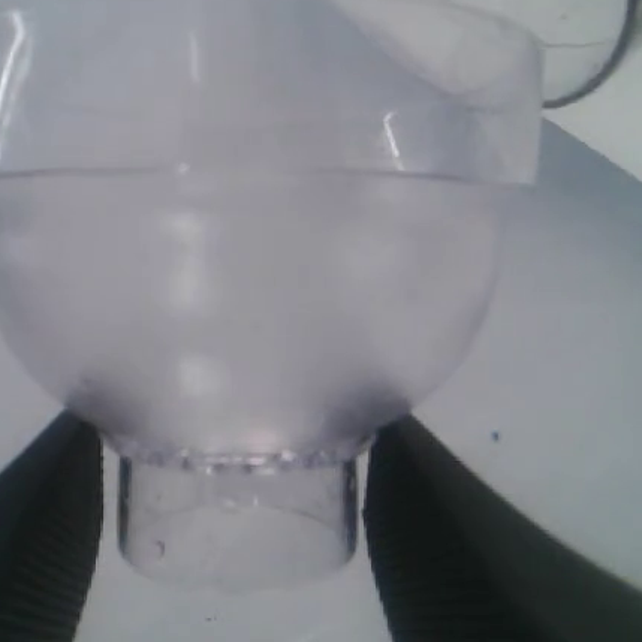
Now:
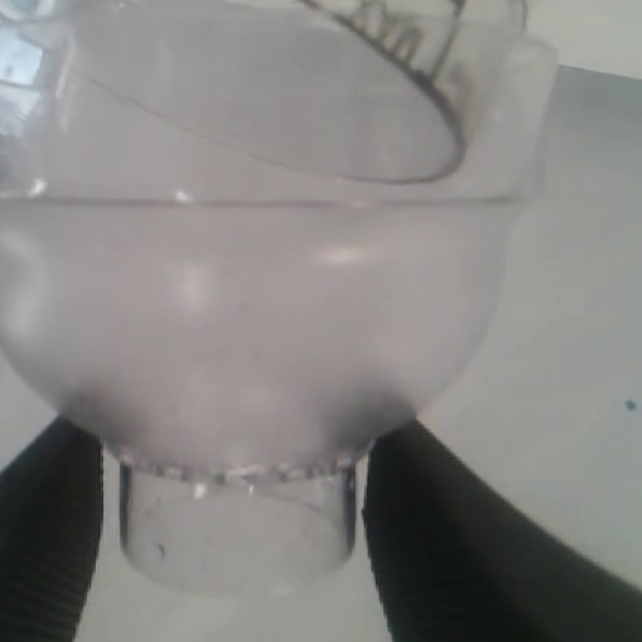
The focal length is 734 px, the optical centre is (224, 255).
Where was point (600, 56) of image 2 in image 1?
[591, 132]
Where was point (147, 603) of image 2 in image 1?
out of view
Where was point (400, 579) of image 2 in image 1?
on the gripper
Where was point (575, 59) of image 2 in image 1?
[569, 126]
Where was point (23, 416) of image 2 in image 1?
out of view
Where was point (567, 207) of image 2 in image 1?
[509, 248]
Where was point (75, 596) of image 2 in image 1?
on the gripper
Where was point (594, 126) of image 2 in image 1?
[560, 190]
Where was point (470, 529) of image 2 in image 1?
on the gripper
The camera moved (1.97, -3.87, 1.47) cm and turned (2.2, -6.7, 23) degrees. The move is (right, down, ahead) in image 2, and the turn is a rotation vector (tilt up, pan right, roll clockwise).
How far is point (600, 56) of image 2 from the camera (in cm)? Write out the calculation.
In image 1: (591, 132)
Lens distortion: small
Without the rotation = (591, 132) rotated by (-2.2, 6.7, -23) degrees = (621, -5)
Parallax in y = -5 - 56 = -61 px
Pixels from centre = -5 - 255 = -260 px
Depth = (focal length * move down - pixels from centre * move ahead) / parallax = (734 * (-3.87) - (-260) * 1.47) / (-61) = (-2840.58 - (-382.2)) / (-61) = -2458.38 / (-61) = 40.3 cm
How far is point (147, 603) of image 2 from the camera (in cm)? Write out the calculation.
In image 1: out of view, so can't triangulate
Depth ≈ 46.7 cm
